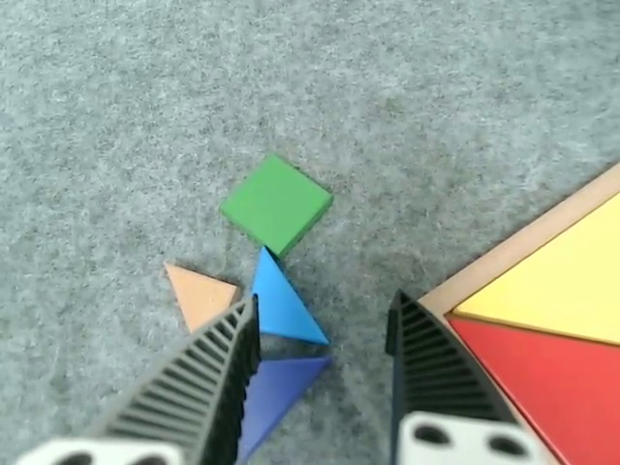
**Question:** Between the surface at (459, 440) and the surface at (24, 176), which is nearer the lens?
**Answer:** the surface at (459, 440)

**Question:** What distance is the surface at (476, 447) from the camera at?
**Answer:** 7.3 cm

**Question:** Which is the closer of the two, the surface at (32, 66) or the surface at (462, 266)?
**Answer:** the surface at (462, 266)

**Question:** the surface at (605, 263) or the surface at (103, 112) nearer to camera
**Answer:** the surface at (605, 263)

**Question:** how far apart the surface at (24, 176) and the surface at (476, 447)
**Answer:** 22.2 cm

